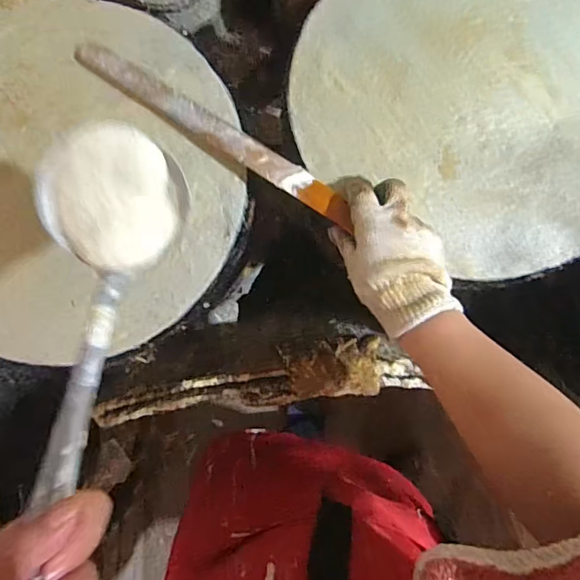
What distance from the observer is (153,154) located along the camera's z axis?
29.6 cm

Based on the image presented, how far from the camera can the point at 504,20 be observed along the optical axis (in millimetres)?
467

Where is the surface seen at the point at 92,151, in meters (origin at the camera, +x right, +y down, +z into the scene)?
(-0.120, -0.086, 0.284)

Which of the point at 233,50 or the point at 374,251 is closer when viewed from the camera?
the point at 374,251

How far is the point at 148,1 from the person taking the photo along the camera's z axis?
3.314 ft

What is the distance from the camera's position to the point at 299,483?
59.2 cm

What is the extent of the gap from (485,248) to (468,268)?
28 mm

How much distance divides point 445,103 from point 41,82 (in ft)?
1.403

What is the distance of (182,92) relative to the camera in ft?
1.554

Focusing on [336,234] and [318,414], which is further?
[318,414]

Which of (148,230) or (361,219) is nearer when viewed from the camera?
(148,230)

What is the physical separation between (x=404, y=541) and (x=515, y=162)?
1.315 feet

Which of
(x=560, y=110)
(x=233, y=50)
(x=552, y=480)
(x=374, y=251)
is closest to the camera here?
(x=552, y=480)

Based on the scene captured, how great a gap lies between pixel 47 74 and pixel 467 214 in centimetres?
46.7

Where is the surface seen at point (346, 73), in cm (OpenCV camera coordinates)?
(6.2, -23.2, 47.5)

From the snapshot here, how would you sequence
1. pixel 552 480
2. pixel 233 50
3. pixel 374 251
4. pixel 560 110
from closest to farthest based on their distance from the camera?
pixel 552 480
pixel 374 251
pixel 560 110
pixel 233 50

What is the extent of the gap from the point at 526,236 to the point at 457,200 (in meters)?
0.080

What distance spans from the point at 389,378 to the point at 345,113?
30.9 centimetres

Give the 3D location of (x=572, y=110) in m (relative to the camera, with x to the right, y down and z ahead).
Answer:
(0.297, -0.189, 0.463)

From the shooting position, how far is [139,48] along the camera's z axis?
18.82 inches

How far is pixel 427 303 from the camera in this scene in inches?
15.38

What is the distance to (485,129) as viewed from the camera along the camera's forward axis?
0.465 metres

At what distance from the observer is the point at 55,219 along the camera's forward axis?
0.308m
